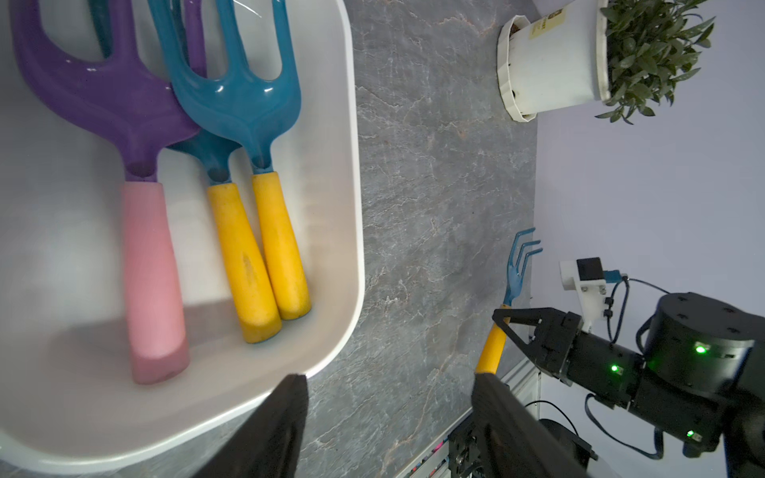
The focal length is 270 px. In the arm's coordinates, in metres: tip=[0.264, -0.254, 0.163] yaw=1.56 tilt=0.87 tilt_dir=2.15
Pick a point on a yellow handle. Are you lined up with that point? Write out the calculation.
Yellow handle: at (259, 321)
Spot straight below the gripper: (261, 313)
Offset right in the picture: about -0.001 m
Offset up in the picture: about -0.005 m
Picture right, in the arm's axes = (cos(yaw), sin(yaw)) = (cos(1.56), sin(1.56)) = (0.011, 1.000)
Picture up, in the arm's axes = (-sin(yaw), cos(yaw)) = (-1.000, 0.011)
Move = offset right * picture right + offset up * picture up = -0.001 * (0.011, 1.000) + (-0.005) * (-1.000, 0.011) = (0.005, -0.001) m
Goal = tip + move = (0.264, -0.254) + (0.005, -0.001) = (0.269, -0.255) m
Distance to move = sqrt(0.005^2 + (-0.001)^2) = 0.005 m
Lined up (within 0.02 m)? 0.005 < 0.02, so yes
